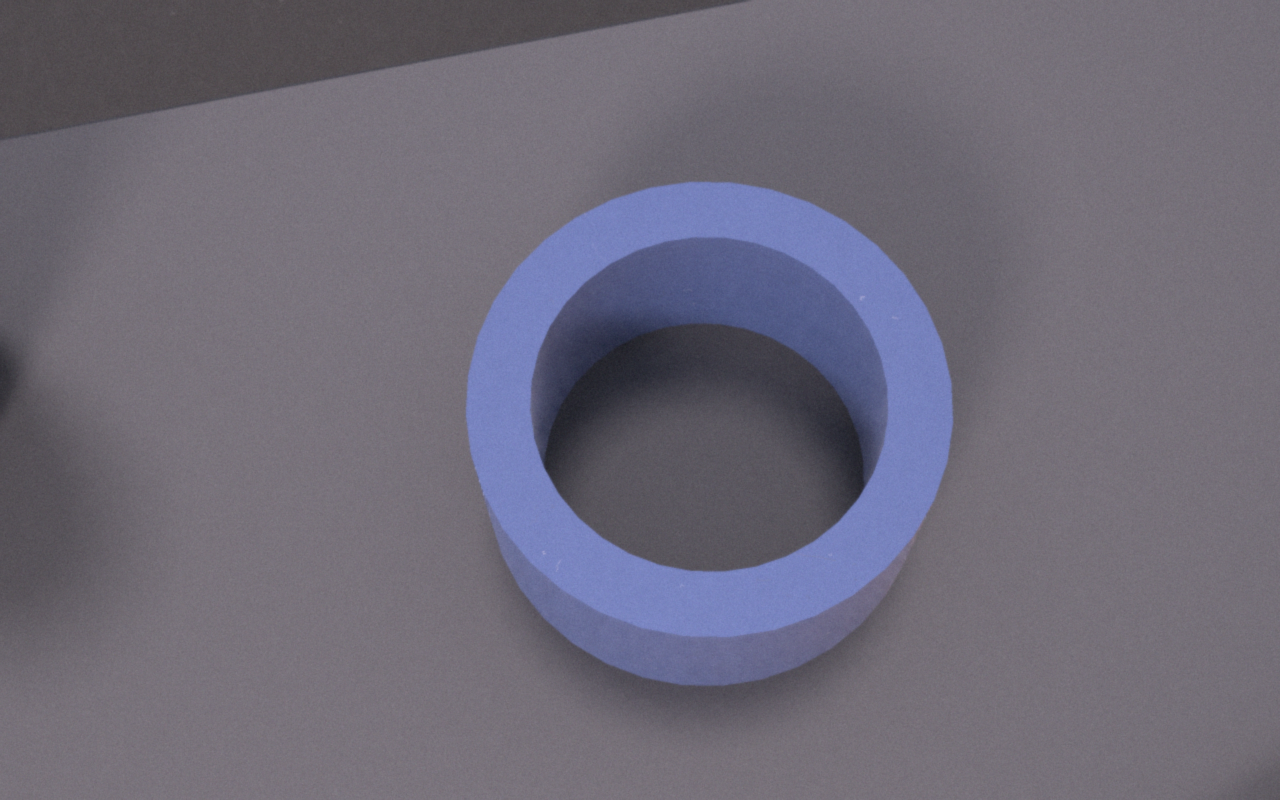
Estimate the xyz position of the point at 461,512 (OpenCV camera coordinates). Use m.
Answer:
(-0.042, 0.026, 0.421)

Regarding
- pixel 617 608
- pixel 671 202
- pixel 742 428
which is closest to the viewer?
pixel 617 608

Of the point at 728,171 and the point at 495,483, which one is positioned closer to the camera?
the point at 495,483

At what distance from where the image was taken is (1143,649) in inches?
16.07

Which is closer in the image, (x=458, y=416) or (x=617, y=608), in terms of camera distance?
(x=617, y=608)

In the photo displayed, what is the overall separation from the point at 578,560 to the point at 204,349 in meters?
0.125

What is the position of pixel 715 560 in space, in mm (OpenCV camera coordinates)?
(18, 37, 417)

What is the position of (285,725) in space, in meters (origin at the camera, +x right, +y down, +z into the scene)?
(-0.080, 0.074, 0.404)

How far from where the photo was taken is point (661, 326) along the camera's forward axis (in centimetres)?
43.6

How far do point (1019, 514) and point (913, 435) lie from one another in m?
0.057

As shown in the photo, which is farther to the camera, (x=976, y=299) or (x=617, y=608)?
(x=976, y=299)

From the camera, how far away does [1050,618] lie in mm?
411

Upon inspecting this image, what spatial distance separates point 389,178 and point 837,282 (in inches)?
5.03

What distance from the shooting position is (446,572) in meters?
0.416

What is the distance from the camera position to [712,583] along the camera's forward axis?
365 millimetres

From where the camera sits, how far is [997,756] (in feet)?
1.312

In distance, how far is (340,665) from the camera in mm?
409

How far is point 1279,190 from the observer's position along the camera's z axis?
449 millimetres

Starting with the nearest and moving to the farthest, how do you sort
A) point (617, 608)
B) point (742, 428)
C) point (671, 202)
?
point (617, 608)
point (671, 202)
point (742, 428)

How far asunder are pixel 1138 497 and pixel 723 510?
0.321ft

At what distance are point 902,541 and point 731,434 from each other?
71 millimetres

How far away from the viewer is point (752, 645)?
372 millimetres

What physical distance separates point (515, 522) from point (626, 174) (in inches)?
4.67
